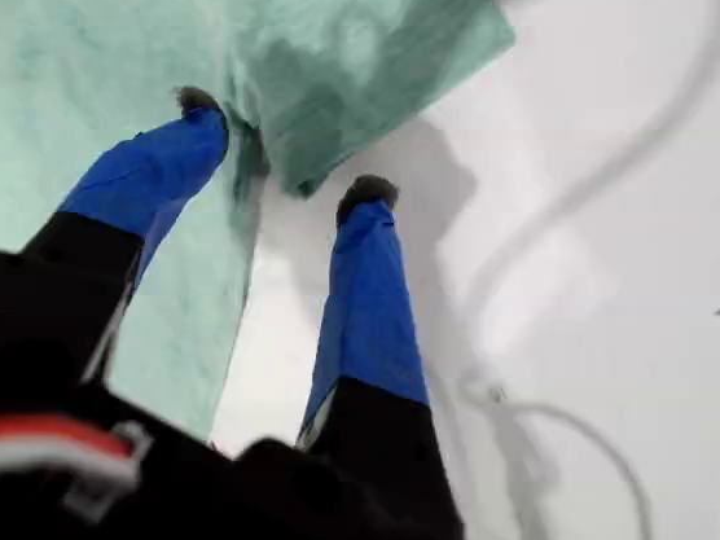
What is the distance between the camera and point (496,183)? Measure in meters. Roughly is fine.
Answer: 0.21 m
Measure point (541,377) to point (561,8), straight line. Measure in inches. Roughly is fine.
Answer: 5 in
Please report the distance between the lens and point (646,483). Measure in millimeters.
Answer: 217 mm
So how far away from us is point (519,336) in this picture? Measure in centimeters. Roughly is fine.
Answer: 22 cm
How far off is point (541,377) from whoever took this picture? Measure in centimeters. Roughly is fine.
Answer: 22 cm
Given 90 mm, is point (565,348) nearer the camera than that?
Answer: no
